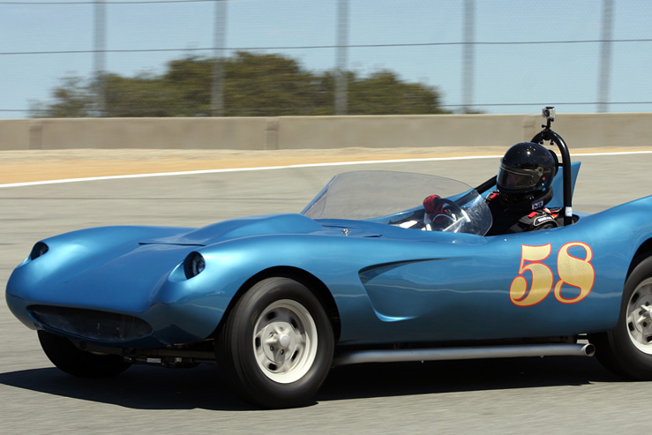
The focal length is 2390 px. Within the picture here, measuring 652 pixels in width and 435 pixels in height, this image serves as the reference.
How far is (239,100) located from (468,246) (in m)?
29.4

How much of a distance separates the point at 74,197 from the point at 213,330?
19.1m

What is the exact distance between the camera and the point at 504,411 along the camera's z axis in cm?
1100

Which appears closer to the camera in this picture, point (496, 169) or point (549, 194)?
point (549, 194)

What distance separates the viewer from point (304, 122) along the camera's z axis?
40.0 m

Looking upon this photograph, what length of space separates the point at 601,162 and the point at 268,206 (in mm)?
8030

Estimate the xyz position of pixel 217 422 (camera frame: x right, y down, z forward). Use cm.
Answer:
(-46, 88, 1026)

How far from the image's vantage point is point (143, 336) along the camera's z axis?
34.2ft

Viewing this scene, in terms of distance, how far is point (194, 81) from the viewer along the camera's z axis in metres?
40.6

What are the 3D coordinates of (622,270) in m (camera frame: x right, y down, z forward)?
(1.52, 0.27, 12.21)

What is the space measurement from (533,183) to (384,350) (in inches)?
90.5

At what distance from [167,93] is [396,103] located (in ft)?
13.1

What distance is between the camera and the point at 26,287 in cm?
1147

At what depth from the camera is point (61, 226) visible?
82.4 ft

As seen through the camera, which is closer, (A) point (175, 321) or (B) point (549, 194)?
(A) point (175, 321)

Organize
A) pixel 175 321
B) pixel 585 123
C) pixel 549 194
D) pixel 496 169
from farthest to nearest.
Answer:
pixel 585 123
pixel 496 169
pixel 549 194
pixel 175 321

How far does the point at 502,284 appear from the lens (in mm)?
11570

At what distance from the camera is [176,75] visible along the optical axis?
131ft

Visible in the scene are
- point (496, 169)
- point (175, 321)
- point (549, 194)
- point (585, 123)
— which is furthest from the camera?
point (585, 123)

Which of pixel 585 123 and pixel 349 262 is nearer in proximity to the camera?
pixel 349 262

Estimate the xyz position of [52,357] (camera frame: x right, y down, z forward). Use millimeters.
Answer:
(-1377, 707, 12087)

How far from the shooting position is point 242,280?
33.8ft

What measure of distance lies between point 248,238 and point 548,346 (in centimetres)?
208
